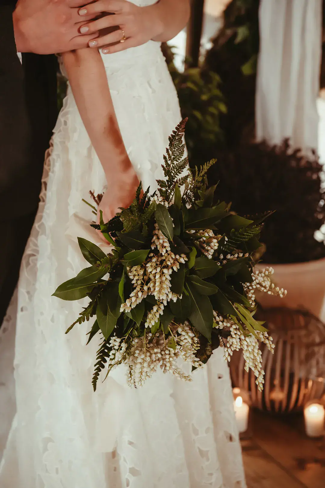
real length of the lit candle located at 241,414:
3.8 inches
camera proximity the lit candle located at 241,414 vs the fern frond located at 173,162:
the fern frond
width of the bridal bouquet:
17.1 inches
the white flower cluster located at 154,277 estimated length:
5.5 inches
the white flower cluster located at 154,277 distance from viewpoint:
31.9 inches
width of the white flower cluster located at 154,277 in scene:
3.4 inches
